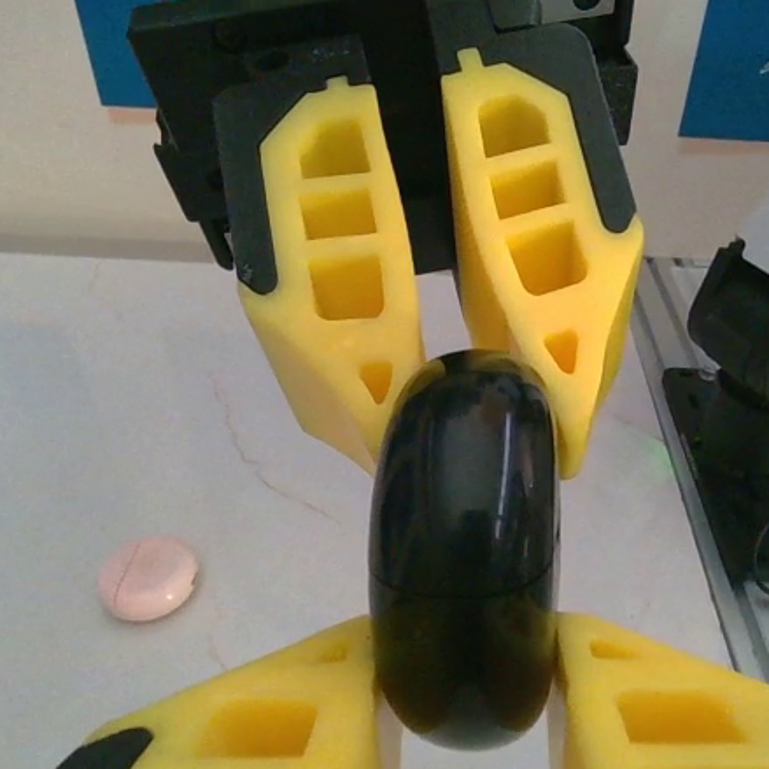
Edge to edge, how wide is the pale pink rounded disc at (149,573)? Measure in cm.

4.8 centimeters

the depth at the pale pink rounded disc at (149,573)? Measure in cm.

35.6 centimeters

